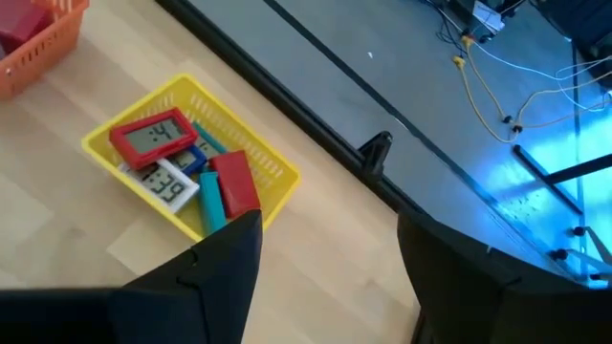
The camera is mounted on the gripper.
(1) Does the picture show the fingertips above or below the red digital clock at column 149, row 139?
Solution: Below.
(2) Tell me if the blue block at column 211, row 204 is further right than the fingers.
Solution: No.
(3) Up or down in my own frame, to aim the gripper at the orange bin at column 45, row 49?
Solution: Up.
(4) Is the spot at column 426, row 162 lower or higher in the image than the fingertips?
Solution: Higher.
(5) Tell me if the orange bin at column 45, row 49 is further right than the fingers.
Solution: No.
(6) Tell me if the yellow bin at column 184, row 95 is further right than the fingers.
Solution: No.
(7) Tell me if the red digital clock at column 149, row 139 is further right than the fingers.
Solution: No.
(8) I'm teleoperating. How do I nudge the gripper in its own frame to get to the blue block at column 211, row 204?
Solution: Left: 9.4 centimetres, down: 7.1 centimetres, forward: 15.3 centimetres.
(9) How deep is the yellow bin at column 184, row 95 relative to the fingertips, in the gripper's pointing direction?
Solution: 21.2 centimetres.
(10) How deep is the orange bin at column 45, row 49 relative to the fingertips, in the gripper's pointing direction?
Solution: 18.7 centimetres.
